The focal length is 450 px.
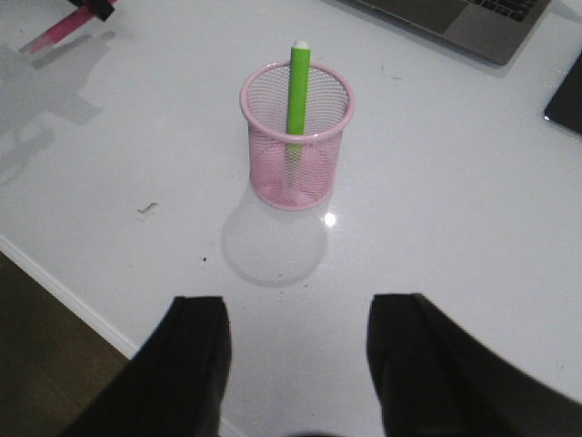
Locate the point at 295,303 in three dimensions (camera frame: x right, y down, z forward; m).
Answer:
(0.006, 0.077, 0.359)

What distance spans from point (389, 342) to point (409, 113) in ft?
1.391

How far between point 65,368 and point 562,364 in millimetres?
1043

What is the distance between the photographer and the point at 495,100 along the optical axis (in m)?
0.500

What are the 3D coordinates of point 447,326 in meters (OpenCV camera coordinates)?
(0.034, 0.025, 0.095)

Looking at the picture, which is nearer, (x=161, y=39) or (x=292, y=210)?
(x=292, y=210)

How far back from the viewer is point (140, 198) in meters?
0.409

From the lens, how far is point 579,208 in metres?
0.422

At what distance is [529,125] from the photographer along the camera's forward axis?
48.0 cm

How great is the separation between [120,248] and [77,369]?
0.830 m

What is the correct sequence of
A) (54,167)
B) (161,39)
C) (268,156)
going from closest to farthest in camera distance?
(268,156) < (54,167) < (161,39)

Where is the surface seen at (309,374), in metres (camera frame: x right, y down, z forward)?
(0.016, 0.122, 0.329)

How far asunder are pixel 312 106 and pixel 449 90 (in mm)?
202

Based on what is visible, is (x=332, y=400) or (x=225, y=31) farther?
(x=225, y=31)

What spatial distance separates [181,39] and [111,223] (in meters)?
0.259

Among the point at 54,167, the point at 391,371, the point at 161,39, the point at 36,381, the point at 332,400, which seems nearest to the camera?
the point at 391,371

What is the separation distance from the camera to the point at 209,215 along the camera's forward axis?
40.2cm

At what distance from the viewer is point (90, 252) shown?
377 mm

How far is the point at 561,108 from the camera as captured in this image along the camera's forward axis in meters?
0.492

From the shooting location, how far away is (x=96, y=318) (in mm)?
347

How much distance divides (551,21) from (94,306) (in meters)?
0.635

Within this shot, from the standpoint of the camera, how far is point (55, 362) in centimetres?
105.0

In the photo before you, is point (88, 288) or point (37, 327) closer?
point (88, 288)
